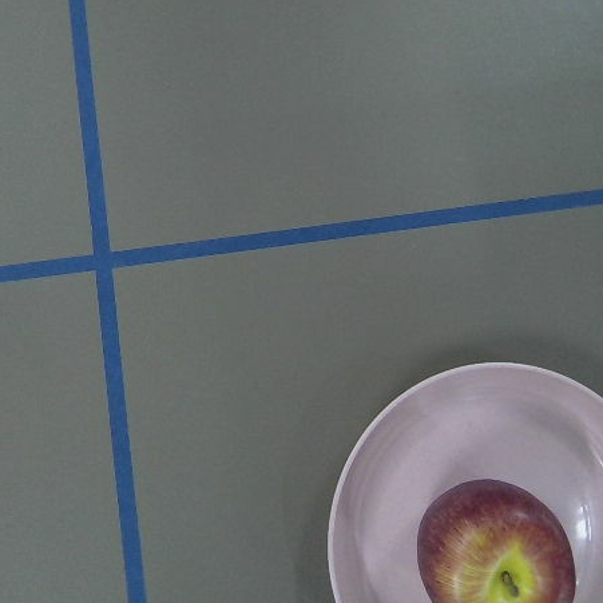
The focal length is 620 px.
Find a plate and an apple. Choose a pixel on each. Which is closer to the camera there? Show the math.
Plate: at (520, 425), depth ~ 38.0 cm
Apple: at (494, 546), depth ~ 30.1 cm
Compare the depths: 30.1 < 38.0
Closer to the camera: apple
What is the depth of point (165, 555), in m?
0.36
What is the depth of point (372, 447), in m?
0.36
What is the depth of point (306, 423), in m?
0.38
